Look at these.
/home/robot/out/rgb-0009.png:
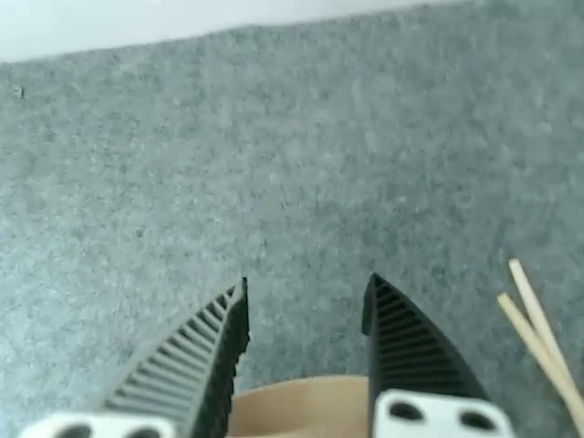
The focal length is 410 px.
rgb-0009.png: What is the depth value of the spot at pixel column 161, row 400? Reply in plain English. It's 7.9 cm away.
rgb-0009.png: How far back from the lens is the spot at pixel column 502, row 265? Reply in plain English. Its depth is about 18.6 cm.
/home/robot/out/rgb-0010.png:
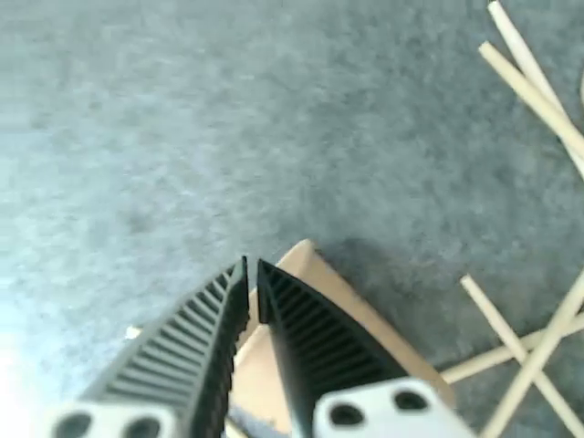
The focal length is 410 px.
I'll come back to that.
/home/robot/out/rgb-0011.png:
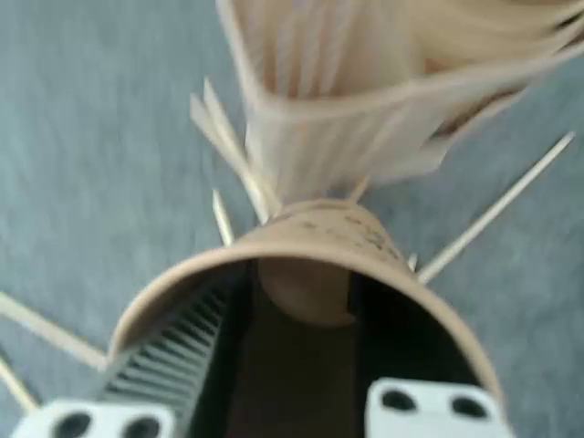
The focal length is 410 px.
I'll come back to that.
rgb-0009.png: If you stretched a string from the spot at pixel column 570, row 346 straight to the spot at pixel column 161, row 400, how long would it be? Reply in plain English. Somewhere around 17.7 cm.
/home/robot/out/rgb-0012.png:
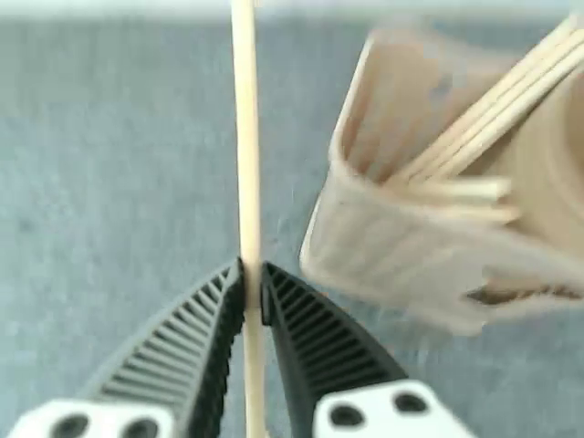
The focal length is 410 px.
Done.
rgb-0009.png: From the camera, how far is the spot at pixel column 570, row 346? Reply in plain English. Looks like 17.8 cm.
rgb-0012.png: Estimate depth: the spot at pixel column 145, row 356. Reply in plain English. 9.0 cm from the camera.
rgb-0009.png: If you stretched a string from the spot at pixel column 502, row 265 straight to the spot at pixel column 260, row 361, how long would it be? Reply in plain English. Somewhere around 11.8 cm.
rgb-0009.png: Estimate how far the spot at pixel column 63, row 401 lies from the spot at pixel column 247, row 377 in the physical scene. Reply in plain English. Around 9.3 cm.
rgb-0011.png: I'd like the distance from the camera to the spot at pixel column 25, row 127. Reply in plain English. 26.3 cm from the camera.
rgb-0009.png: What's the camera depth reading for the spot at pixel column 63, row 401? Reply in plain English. Roughly 20.4 cm from the viewpoint.
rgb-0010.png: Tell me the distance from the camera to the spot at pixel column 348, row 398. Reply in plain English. 7.6 cm, roughly.
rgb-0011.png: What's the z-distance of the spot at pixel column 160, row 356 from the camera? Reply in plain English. It's 9.1 cm away.
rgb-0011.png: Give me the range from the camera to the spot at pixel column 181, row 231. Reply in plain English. Roughly 26.0 cm.
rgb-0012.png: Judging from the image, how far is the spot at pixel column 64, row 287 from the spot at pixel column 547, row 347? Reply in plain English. Close to 32.2 cm.
